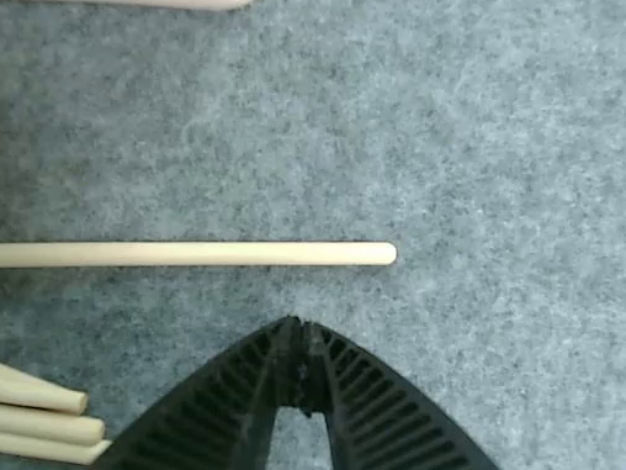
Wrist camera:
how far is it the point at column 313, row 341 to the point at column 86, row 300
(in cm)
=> 6
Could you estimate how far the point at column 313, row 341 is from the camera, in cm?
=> 11
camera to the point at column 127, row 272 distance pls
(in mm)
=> 140
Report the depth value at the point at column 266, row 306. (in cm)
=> 14
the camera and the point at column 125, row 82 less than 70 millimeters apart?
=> No.
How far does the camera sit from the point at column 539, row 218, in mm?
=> 144
